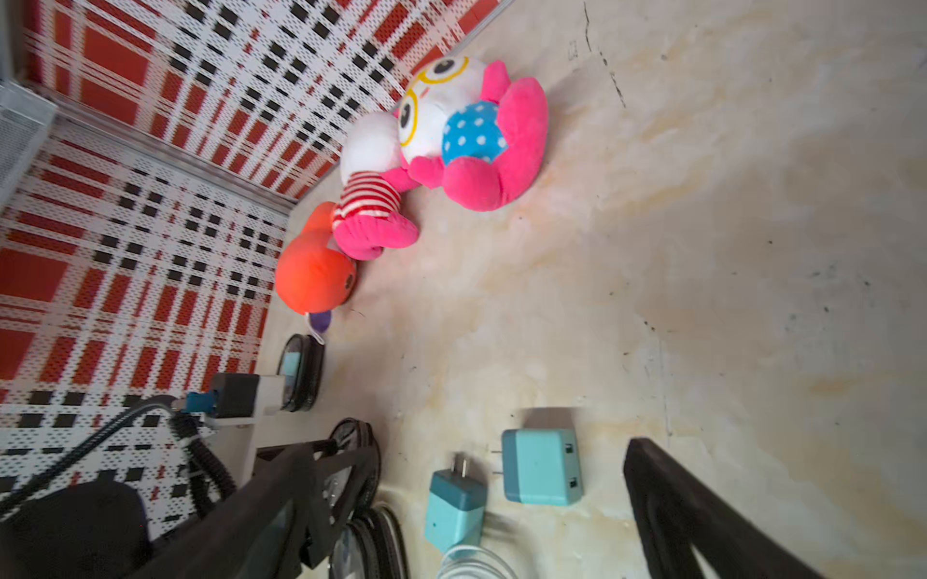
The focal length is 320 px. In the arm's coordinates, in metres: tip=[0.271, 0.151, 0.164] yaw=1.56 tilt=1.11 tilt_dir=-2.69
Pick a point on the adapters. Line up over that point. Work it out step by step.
Adapters: pixel (454, 507)
Going straight down, the gripper lands at: (638, 465)
Error right in the image ≈ -0.126 m
Error up in the image ≈ -0.027 m
Image right, in the arm's axes = (cos(yaw), sin(yaw)) = (cos(1.56), sin(1.56)) = (0.011, 1.000)
Image up, in the arm's axes = (-sin(yaw), cos(yaw)) = (-1.000, 0.011)
Move = error right × image right + error up × image up = -0.126 × (0.011, 1.000) + (-0.027) × (-1.000, 0.011) = (0.026, -0.126) m
Target = tip + move = (0.271, 0.151) + (0.026, -0.126) = (0.297, 0.025) m
Length of the move = √(0.026² + (-0.126)²) = 0.129 m
Lined up to begin with (within 0.02 m)? 0.129 ≥ 0.02, so no
